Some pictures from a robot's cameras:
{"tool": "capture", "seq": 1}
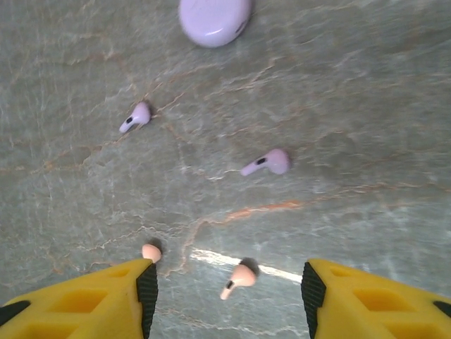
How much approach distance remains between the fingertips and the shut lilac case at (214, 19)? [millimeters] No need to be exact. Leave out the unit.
131
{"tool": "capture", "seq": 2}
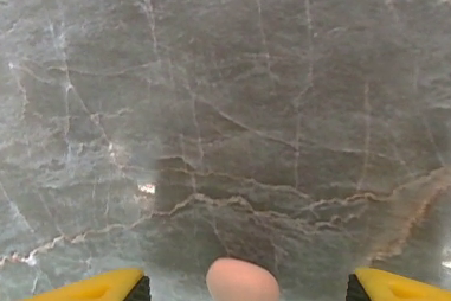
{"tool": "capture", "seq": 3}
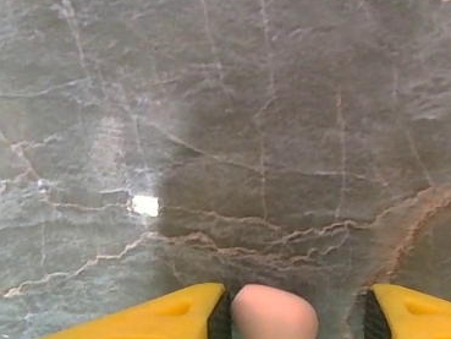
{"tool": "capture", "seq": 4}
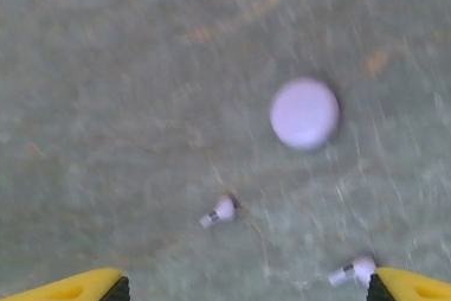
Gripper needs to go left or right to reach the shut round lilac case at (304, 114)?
right
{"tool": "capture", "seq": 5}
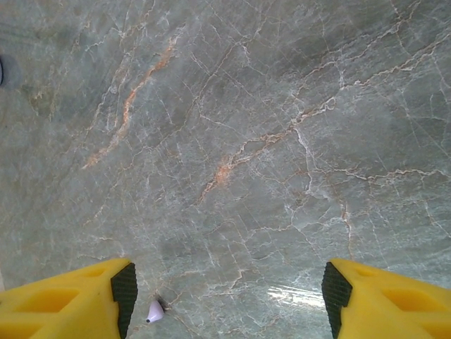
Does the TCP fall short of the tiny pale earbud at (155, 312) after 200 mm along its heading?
no
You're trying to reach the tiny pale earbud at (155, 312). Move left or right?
left
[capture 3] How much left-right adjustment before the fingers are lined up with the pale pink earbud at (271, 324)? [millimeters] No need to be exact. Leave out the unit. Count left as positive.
5
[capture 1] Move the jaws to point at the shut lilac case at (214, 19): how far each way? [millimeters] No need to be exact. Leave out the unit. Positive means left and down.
9, -80
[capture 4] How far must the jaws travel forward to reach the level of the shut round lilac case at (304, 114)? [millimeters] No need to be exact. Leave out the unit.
219
